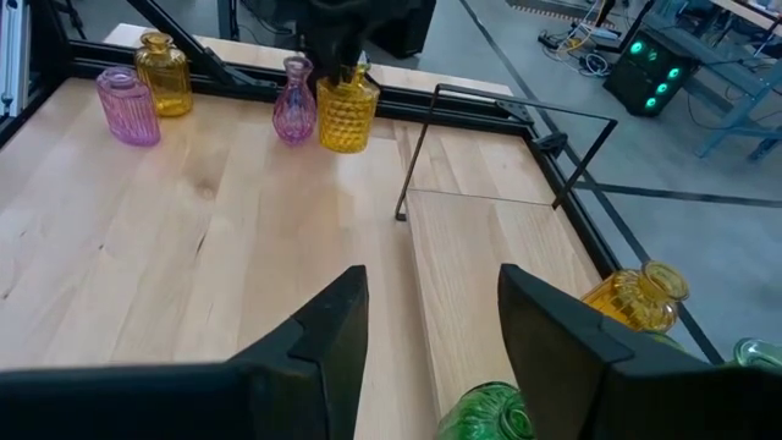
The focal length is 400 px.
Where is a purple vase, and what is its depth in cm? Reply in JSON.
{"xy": [295, 116], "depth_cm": 53.1}
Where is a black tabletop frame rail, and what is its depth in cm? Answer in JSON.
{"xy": [66, 59], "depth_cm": 54.9}
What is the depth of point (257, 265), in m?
0.407
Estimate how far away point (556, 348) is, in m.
0.073
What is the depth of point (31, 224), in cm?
38.3
